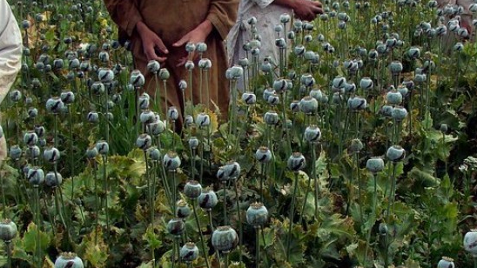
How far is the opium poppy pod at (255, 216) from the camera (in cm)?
173.3
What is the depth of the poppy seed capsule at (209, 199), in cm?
175.5
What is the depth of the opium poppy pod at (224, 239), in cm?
155.7
